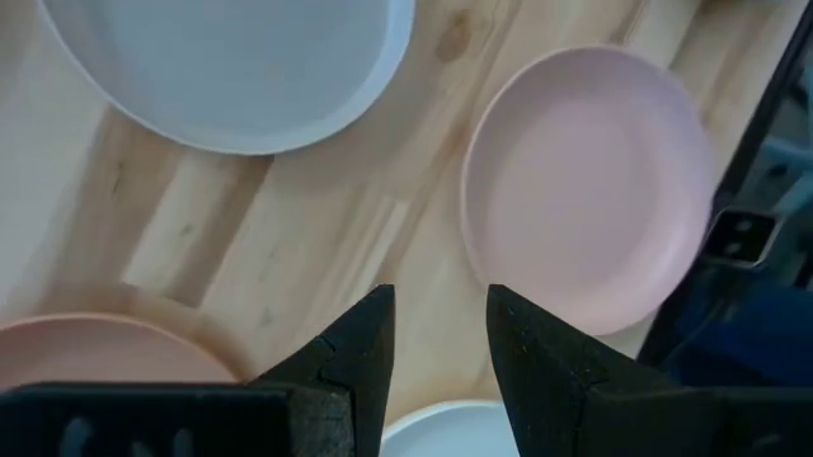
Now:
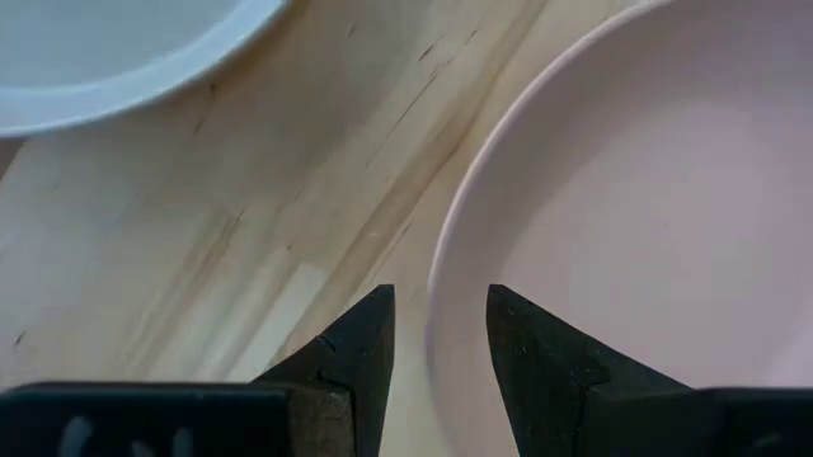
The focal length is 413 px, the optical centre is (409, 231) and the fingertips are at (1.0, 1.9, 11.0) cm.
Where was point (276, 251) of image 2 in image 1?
[385, 197]
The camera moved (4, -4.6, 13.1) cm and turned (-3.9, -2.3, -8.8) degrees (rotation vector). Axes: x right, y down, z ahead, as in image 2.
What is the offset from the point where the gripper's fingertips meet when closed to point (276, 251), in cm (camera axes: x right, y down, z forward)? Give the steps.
Match in image 1: (385, 197)
Lens distortion: small
Without the rotation = (385, 197) rotated by (3.9, 2.3, 8.8) degrees = (409, 167)
Parallax in x = 409 - 276 = 133 px
Pixels from centre = 409 - 409 = 0 px
Depth = (focal length * move right - pixels from centre * move ahead) / parallax = (413 * 4 - 0 * 13.1) / 133 = (1652 - 0) / 133 = 1652 / 133 = 12.4 cm
Right of the camera = (x - centre x) * depth / focal length = (276 - 409) * 12.4 / 413 = -4.0 cm
Down from the camera = (y - centre y) * depth / focal length = (251 - 231) * 12.4 / 413 = 0.6 cm
Offset = (right, down, depth) - fingertips = (-4.0, 0.6, 12.4) - (1.0, 1.9, 11.0) = (-5.0, -1.3, 1.4) cm
Would the fingertips close on that exact spot? no
